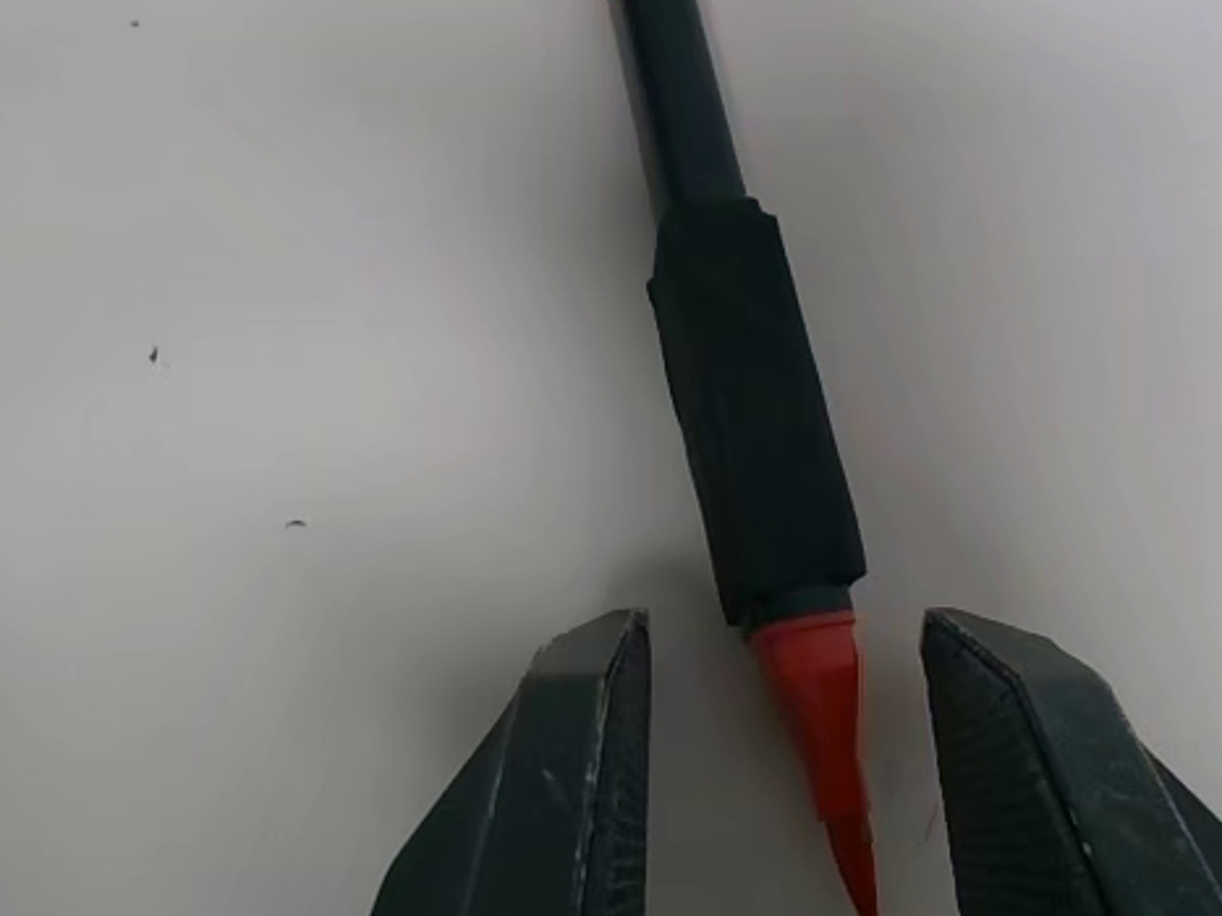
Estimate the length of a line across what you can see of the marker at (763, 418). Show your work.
Physical size ≈ 1.6 cm
Edge pixels: (684, 437), (824, 404)
Size in pixels = sqrt((824 - 684)^2 + (437 - 404)^2) = 144 px
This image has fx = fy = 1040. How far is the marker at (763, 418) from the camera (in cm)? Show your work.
Distance = focal length * physical size / size in pixels = 1040 * 1.6 / 144 = 11.6 cm
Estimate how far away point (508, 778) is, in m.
0.072
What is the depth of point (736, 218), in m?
0.117
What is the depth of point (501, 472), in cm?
11.9
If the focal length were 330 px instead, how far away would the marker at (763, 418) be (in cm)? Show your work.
Distance = focal length * physical size / size in pixels = 330 * 1.6 / 144 = 3.7 cm
